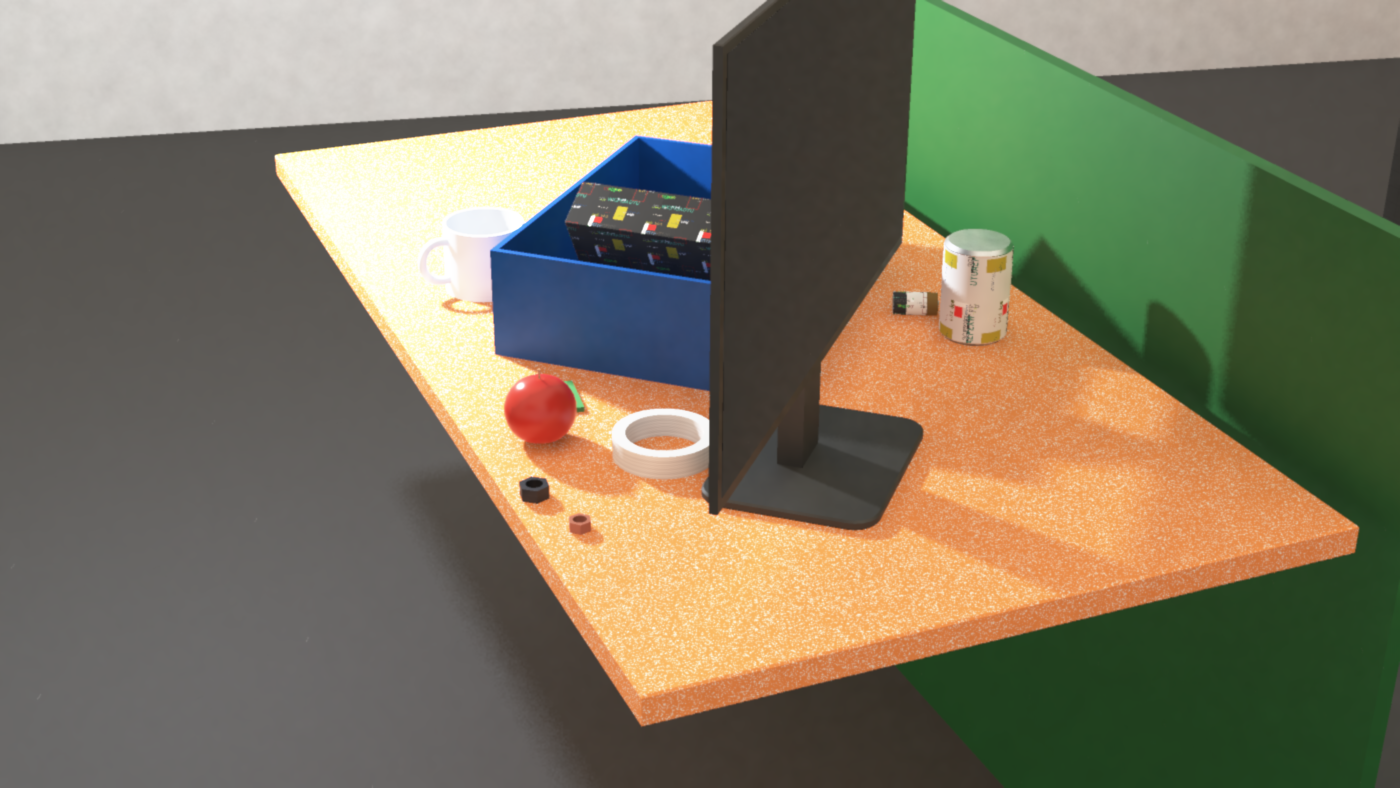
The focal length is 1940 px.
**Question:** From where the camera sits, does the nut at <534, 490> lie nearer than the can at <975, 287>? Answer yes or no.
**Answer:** Yes.

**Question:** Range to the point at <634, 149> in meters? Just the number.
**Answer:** 2.34

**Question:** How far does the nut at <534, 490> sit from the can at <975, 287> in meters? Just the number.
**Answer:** 0.57

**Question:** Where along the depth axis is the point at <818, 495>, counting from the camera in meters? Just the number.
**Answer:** 1.78

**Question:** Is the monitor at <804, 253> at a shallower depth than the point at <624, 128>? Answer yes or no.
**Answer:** Yes.

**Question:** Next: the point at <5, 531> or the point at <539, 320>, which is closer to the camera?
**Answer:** point at <539, 320>

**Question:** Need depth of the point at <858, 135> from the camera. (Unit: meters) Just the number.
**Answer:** 1.80

